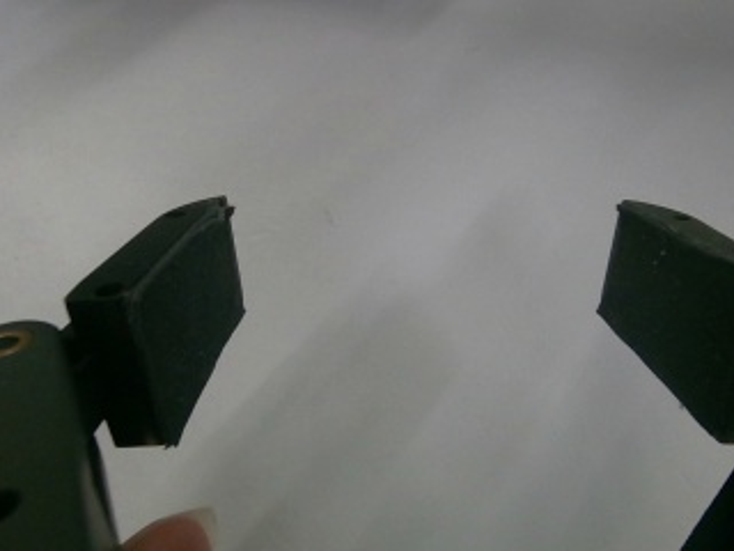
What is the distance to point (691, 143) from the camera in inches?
6.35

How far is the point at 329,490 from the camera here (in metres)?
0.12

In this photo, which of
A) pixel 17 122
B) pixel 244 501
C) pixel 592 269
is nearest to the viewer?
pixel 244 501

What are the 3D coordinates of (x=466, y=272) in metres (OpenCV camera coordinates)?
(0.029, -0.001, 0.145)

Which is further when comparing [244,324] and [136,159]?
[136,159]

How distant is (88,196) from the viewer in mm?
156

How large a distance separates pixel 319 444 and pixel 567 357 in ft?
0.23

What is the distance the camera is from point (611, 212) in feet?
0.50

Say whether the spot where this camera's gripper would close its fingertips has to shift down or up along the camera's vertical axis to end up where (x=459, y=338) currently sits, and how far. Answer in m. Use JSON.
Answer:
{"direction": "down", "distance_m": 0.022}

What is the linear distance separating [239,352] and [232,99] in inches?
3.40

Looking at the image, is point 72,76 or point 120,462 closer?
point 120,462

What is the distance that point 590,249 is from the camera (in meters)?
0.15

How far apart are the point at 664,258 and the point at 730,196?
0.10m

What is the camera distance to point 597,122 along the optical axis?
164 millimetres

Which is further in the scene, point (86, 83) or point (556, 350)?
point (86, 83)

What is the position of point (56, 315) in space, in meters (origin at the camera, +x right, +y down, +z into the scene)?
(-0.086, 0.011, 0.142)

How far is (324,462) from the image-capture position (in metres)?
0.13

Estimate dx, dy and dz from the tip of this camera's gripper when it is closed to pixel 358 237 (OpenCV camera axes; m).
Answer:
(-0.013, -0.007, 0.042)

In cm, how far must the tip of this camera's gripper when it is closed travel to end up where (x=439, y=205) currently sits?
5.0

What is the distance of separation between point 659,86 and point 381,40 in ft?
0.33

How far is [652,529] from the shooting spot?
118mm

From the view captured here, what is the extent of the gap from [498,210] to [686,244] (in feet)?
0.25

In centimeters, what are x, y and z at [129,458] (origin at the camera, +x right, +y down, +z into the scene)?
(-5.9, 4.6, 12.7)

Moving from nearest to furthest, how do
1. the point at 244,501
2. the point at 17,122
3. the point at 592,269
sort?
the point at 244,501 < the point at 592,269 < the point at 17,122

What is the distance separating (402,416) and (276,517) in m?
0.04

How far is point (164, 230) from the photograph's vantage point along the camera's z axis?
89 millimetres

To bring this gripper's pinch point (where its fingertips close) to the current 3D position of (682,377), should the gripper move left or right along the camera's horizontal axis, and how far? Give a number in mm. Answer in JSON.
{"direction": "right", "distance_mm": 44}
